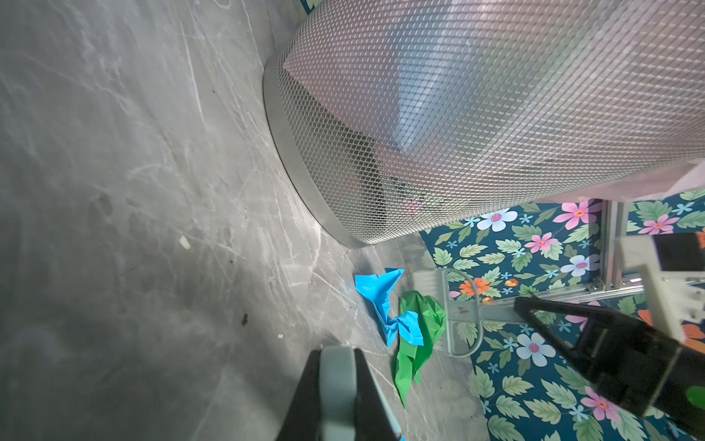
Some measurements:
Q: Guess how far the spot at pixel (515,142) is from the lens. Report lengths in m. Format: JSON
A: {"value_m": 0.15}
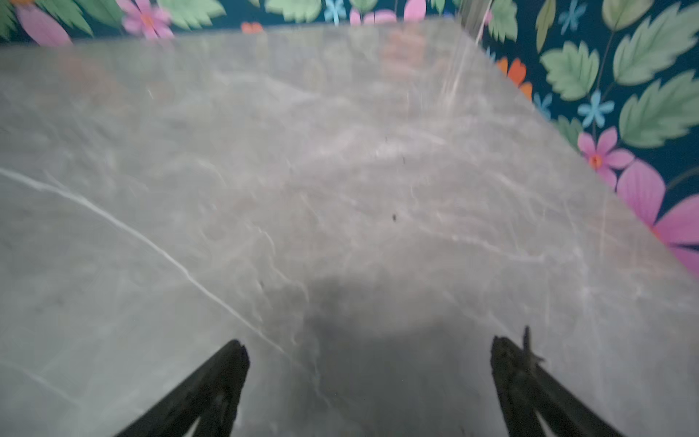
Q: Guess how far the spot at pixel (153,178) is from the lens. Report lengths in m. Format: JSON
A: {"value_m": 0.19}
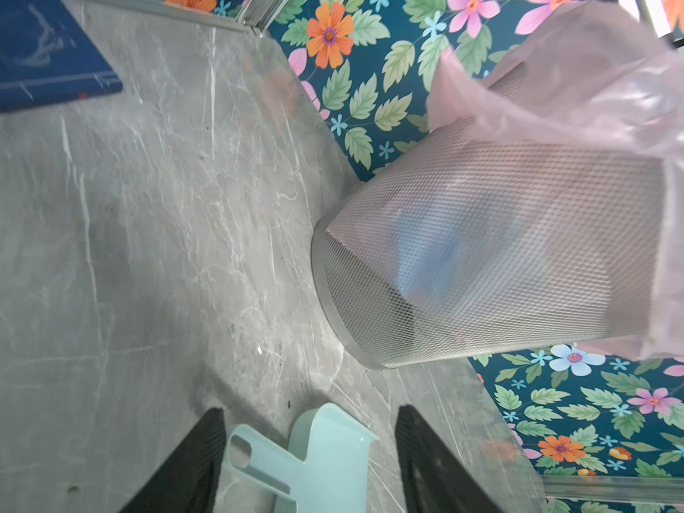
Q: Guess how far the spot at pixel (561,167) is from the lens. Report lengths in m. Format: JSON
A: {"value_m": 0.20}
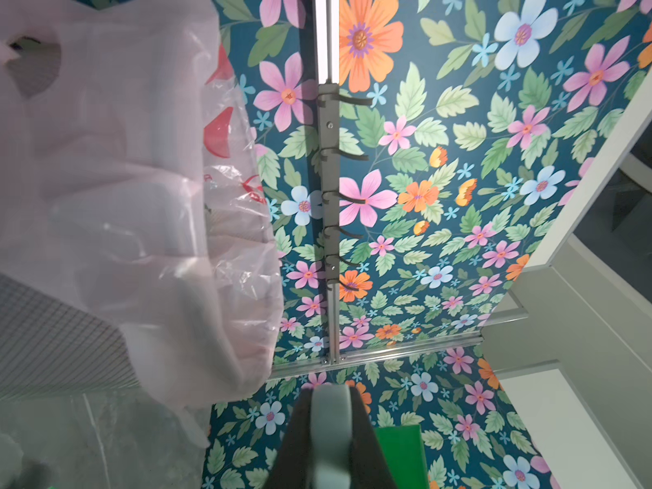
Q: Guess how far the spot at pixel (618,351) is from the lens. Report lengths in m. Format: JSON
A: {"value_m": 1.48}
